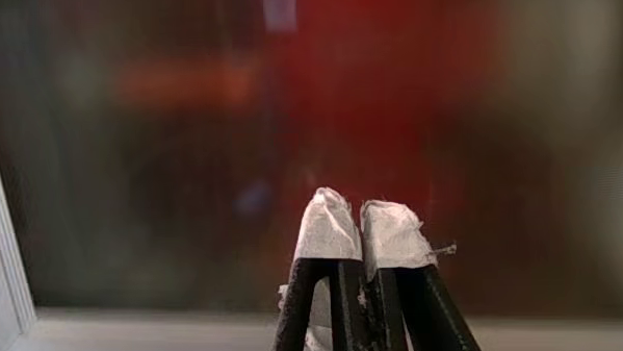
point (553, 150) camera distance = 30.9 centimeters
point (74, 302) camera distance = 34.4 centimeters
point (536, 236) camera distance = 32.4 centimeters
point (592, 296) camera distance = 33.3 centimeters
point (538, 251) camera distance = 32.7 centimeters
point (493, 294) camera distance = 33.5 centimeters
